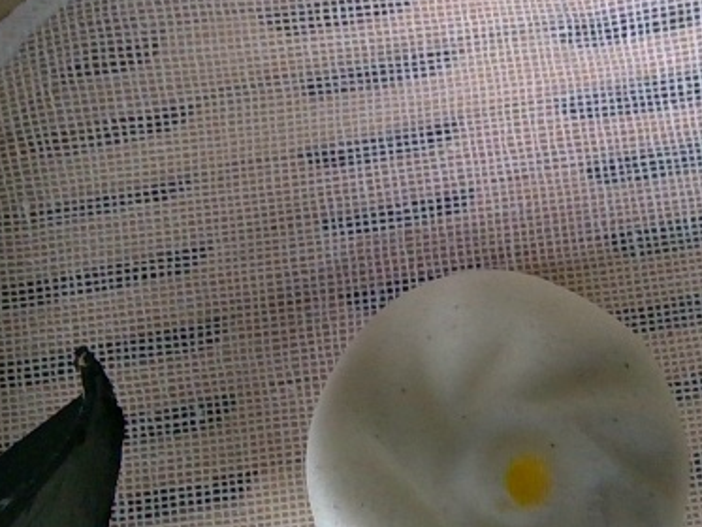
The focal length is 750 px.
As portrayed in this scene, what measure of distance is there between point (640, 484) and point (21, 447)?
0.246ft

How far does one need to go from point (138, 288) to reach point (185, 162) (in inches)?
0.93

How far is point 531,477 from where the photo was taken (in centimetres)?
9.4

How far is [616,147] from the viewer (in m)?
0.136

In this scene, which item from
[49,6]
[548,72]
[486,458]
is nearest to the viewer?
[486,458]

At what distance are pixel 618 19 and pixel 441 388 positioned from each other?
8.2 cm

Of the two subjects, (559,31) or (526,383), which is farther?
(559,31)

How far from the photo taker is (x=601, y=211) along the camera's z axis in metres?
0.135

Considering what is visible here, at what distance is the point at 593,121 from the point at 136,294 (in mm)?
88

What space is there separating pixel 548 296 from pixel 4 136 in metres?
0.091

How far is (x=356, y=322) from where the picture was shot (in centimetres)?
13.3

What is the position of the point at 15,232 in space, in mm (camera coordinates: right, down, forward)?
(-57, -5, 129)

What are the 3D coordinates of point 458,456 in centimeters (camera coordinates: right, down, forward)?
(1.4, 2.4, 9.5)

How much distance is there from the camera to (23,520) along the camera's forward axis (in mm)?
74

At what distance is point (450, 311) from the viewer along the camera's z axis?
4.10 inches

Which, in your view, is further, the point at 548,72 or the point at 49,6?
the point at 548,72

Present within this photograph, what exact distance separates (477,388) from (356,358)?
0.061 feet

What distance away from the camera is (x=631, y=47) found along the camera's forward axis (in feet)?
0.450

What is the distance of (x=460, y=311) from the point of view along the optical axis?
10.4cm

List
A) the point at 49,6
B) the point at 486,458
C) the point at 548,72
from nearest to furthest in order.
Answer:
the point at 486,458
the point at 49,6
the point at 548,72

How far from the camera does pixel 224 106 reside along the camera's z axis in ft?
0.439

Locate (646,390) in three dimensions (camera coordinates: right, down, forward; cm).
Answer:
(4.0, 1.7, 10.2)

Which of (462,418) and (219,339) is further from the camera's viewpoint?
(219,339)
